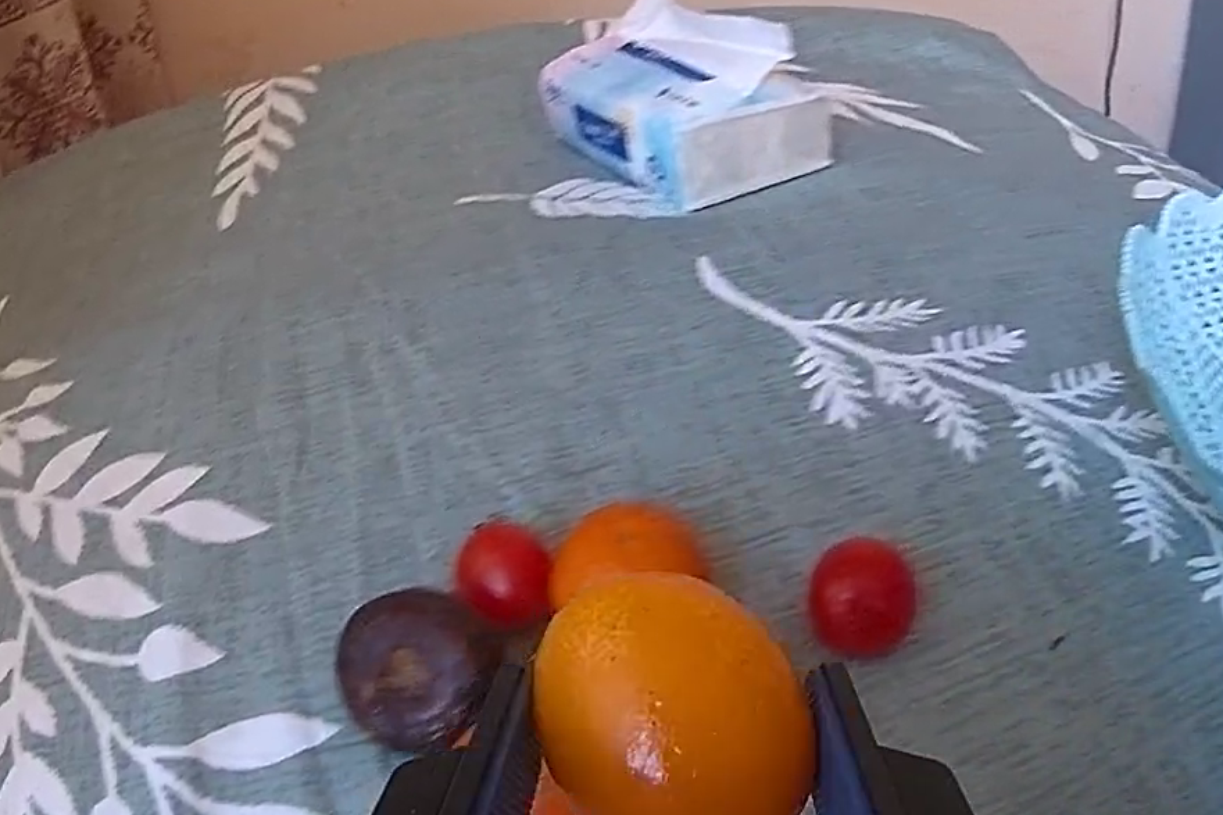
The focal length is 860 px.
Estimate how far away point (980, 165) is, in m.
0.404
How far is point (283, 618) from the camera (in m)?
0.220
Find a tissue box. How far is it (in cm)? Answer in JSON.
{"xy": [629, 106], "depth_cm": 36.3}
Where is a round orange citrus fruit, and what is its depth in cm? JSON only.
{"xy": [668, 701], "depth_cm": 10.3}
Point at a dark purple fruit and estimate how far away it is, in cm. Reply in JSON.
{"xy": [414, 664], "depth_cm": 18.4}
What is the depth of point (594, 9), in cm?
103.2
